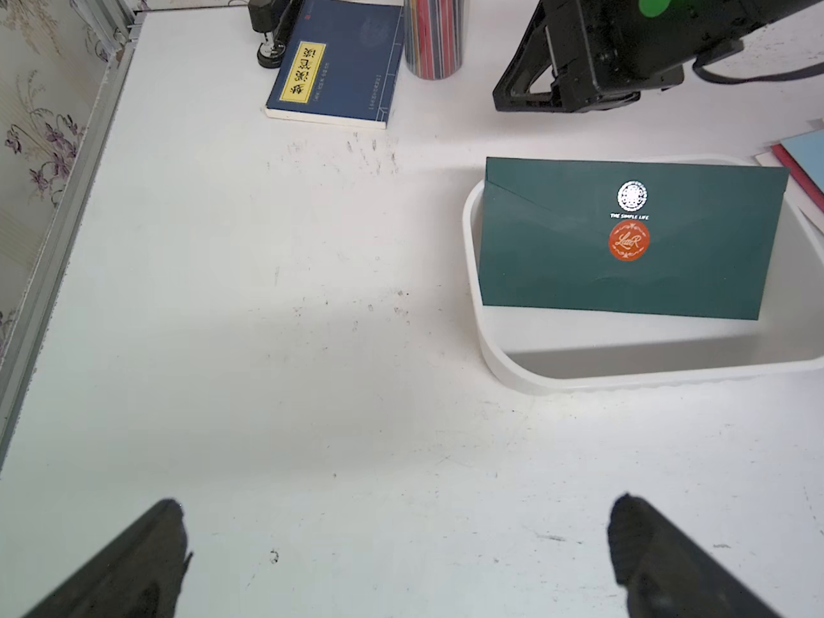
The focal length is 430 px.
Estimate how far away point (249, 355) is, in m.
0.338
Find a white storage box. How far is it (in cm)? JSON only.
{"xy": [548, 349], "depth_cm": 33.3}
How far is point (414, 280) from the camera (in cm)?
36.4
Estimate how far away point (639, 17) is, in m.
0.217
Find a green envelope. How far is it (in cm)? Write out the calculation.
Position in the image: (641, 238)
Opposite edges: (482, 228), (772, 244)
Apparent size = sqrt((772 - 482)^2 + (244 - 228)^2) = 290 px
Real size ≈ 20.4 cm
Distance = focal length * real size / apparent size = 430 * 20.4 / 290 = 30.2 cm
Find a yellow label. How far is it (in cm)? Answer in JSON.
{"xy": [309, 54], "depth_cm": 48.3}
